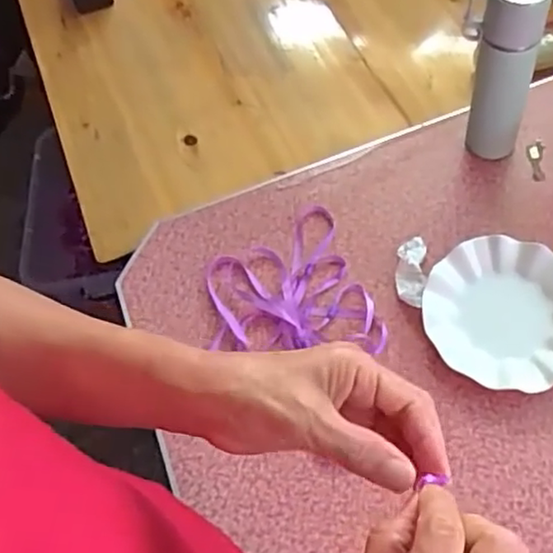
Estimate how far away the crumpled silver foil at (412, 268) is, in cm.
76.5
